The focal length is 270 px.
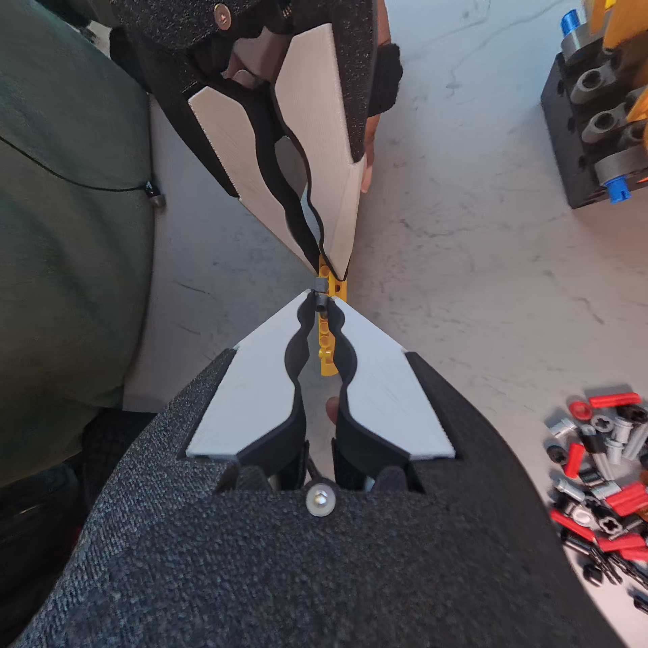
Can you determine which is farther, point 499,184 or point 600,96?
point 499,184

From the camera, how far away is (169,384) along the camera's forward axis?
260 millimetres

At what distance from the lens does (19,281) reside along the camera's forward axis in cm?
18.4

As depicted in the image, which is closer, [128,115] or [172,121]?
[172,121]

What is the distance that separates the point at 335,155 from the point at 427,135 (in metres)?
0.077

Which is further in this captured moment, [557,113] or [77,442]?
[77,442]

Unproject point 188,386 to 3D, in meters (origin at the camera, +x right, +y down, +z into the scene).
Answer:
(-0.040, 0.019, 0.081)

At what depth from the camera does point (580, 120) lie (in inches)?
4.14

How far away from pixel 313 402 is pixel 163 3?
0.641 ft

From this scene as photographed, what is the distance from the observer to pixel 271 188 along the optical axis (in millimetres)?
128

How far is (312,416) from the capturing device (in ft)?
0.629

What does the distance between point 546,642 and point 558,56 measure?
175mm

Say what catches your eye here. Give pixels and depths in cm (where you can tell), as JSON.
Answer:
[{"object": "yellow beam", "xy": [327, 347]}, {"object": "dark grey connector", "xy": [319, 302], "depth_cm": 14.4}]

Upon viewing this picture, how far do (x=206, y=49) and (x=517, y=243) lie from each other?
0.155m

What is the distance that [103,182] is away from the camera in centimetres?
22.1

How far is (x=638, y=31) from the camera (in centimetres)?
8.6

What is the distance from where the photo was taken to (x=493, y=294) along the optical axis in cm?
14.0

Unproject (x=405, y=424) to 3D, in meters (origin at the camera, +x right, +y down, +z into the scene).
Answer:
(0.021, 0.026, 0.070)
